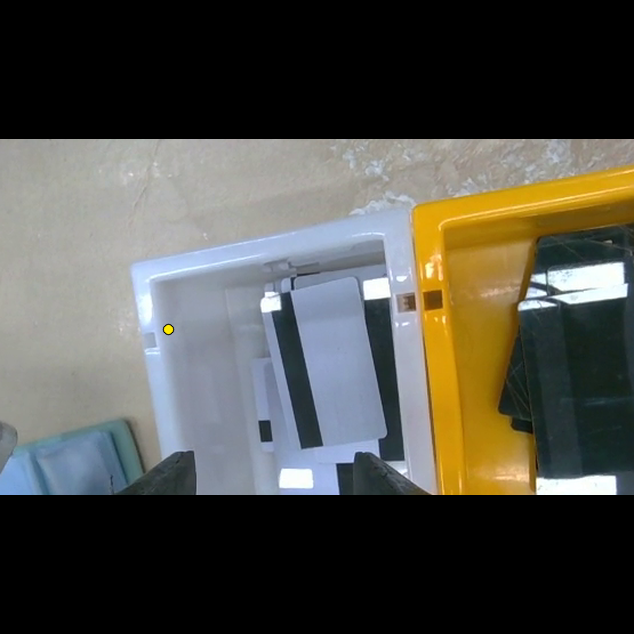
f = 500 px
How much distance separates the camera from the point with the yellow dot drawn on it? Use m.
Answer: 0.223
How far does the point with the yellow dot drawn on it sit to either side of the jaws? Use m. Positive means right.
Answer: -0.047
